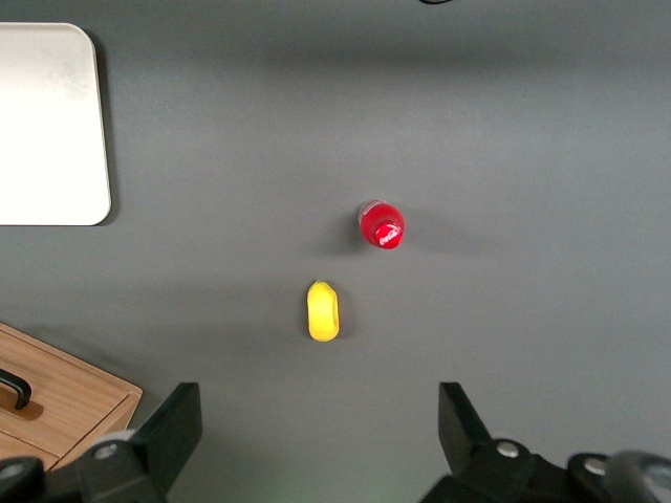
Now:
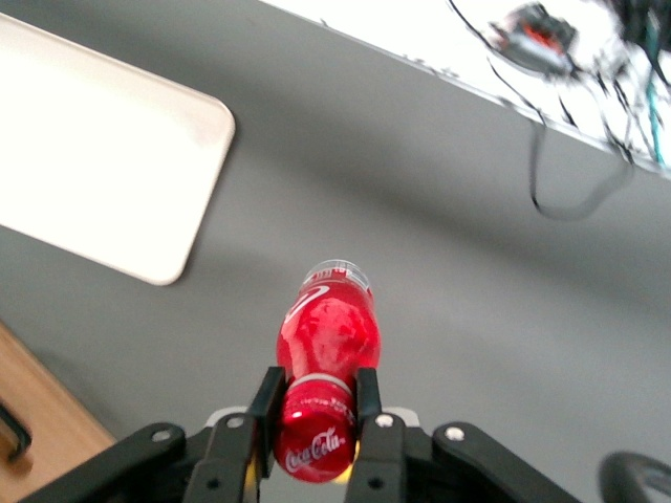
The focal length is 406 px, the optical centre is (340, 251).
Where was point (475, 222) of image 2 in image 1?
[365, 44]
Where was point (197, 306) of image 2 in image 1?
[140, 233]
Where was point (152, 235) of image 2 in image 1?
[71, 183]
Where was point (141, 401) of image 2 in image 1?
[131, 338]
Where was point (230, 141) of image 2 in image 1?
[96, 63]
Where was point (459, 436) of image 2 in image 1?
on the gripper
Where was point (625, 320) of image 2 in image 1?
[558, 84]
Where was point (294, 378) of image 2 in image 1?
moved
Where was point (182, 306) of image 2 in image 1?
[128, 238]
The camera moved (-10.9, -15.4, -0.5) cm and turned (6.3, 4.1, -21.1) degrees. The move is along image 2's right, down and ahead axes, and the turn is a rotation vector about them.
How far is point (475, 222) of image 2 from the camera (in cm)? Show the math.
Same point in image 1: (365, 44)
Lens distortion: small
Without the rotation = (365, 44) rotated by (-6.3, -4.1, 21.1) degrees = (397, 114)
Shift in y = 114 - 222 = -108 px
Pixels from centre = 114 - 251 = -137 px
Depth = (focal length * move down - pixels from centre * move ahead) / shift = (406 * (-15.4) - (-137) * (-0.5)) / (-108) = (-6252.4 - 68.5) / (-108) = -6320.9 / (-108) = 58.5 cm
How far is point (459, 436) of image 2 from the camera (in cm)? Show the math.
Same point in image 1: it moves with the camera, so can't triangulate
Depth ≈ 9.9 cm
